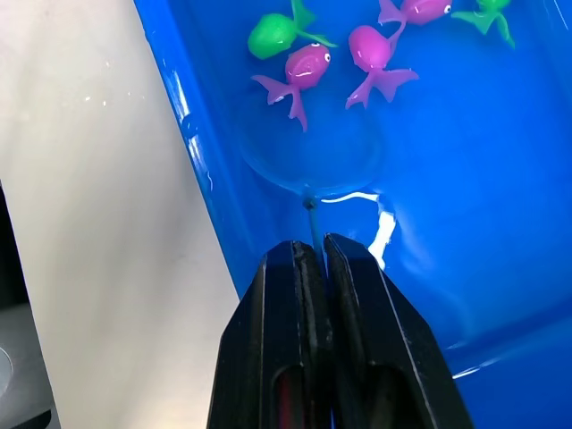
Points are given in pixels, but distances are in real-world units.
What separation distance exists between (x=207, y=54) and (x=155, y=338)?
150 millimetres

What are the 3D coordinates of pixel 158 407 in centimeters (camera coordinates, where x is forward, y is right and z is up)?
(19.1, -7.0, -10.7)

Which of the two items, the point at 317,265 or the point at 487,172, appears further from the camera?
the point at 487,172

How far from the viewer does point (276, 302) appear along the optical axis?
66 mm

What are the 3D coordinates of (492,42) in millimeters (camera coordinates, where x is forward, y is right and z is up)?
(175, 105, 87)

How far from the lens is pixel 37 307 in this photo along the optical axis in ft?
0.646

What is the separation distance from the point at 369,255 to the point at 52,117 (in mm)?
209

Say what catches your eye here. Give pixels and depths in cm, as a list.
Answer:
- pink fish (304,65): 16.2 cm

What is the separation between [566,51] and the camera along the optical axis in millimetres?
172

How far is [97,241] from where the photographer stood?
19.7 cm

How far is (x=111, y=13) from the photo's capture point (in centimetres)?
20.3

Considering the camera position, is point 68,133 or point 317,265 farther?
point 68,133

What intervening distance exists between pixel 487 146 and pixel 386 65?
0.063 metres

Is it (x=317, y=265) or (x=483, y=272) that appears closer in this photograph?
(x=317, y=265)

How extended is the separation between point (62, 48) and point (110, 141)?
6.4 cm

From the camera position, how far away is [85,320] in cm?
19.6

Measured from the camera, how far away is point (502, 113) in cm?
17.1

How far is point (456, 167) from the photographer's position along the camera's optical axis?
0.167 metres
